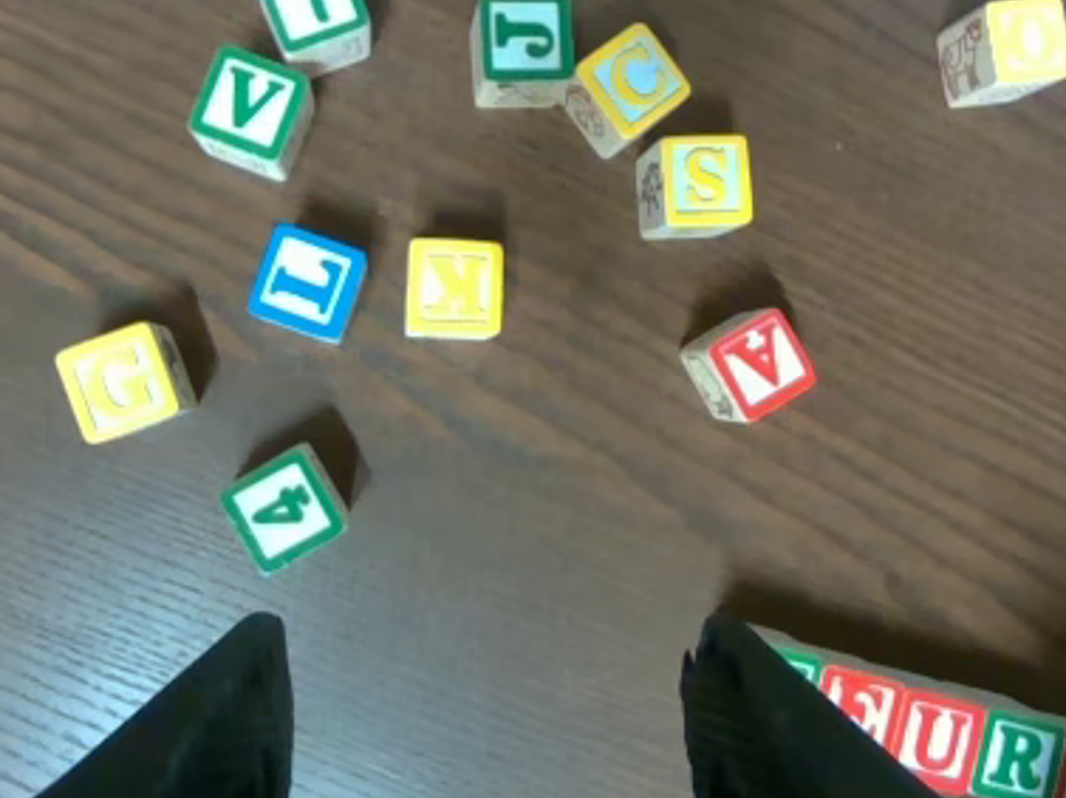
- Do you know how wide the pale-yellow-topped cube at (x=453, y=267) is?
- about 0.030 meters
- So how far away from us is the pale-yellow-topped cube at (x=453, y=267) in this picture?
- about 0.294 meters
